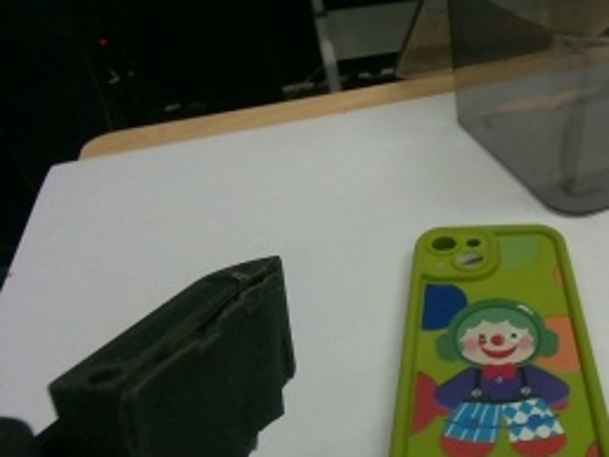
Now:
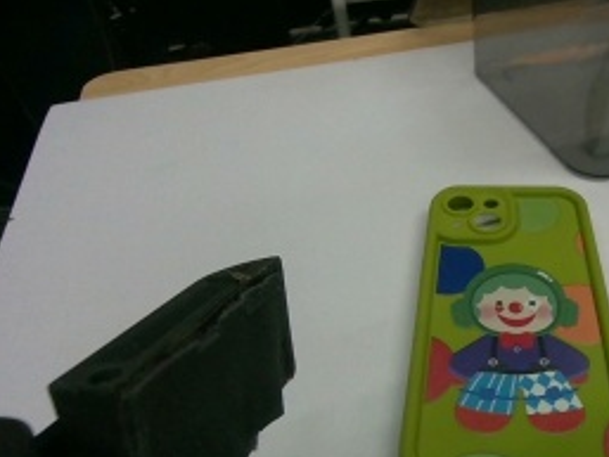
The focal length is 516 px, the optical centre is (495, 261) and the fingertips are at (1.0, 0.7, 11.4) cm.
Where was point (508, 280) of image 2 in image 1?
[490, 314]
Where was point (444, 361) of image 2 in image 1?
[429, 394]
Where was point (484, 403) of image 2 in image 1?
[468, 433]
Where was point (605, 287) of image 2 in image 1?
[583, 317]
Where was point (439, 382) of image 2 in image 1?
[425, 414]
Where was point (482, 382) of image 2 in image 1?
[466, 412]
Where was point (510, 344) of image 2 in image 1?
[493, 375]
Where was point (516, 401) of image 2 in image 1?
[499, 429]
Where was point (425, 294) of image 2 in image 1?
[410, 331]
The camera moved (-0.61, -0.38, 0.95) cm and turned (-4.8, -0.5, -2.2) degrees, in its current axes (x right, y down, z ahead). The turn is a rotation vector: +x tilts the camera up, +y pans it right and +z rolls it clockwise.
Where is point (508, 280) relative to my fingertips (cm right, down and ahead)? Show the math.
Match in image 1: (490, 314)
Lens distortion: small
Without the rotation = (490, 314) rotated by (4.8, 0.5, 2.2) degrees = (493, 270)
Shift in x = 493 - 508 = -15 px
Pixels from centre = 493 - 495 = -2 px
Depth = (focal length × move right - pixels from centre × move ahead) / shift = (516 × (-0.61) - (-2) × 0.95) / (-15) = (-314.76 - (-1.9)) / (-15) = -312.86 / (-15) = 20.9 cm
Right of the camera = (x - centre x) × depth / focal length = (508 - 495) × 20.9 / 516 = 0.5 cm
Down from the camera = (y - centre y) × depth / focal length = (280 - 261) × 20.9 / 516 = 0.8 cm
From the fingertips = (right, down, depth) - fingertips = (0.5, 0.8, 20.9) - (1.0, 0.7, 11.4) = (-0.5, 0.1, 9.5) cm
Between the fingers? no
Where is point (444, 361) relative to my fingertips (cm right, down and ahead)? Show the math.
Match in image 1: (429, 394)
Lens distortion: small
Without the rotation = (429, 394) rotated by (4.8, 0.5, 2.2) degrees = (431, 346)
Shift in y = 346 - 361 = -15 px
Pixels from centre = 346 - 261 = 85 px
Depth = (focal length × move down - pixels from centre × move ahead) / shift = (516 × (-0.38) - 85 × 0.95) / (-15) = (-196.08 - 80.75) / (-15) = -276.83 / (-15) = 18.5 cm
Right of the camera = (x - centre x) × depth / focal length = (444 - 495) × 18.5 / 516 = -1.8 cm
Down from the camera = (y - centre y) × depth / focal length = (361 - 261) × 18.5 / 516 = 3.6 cm
From the fingertips = (right, down, depth) - fingertips = (-1.8, 3.6, 18.5) - (1.0, 0.7, 11.4) = (-2.8, 2.9, 7.1) cm
Between the fingers? no
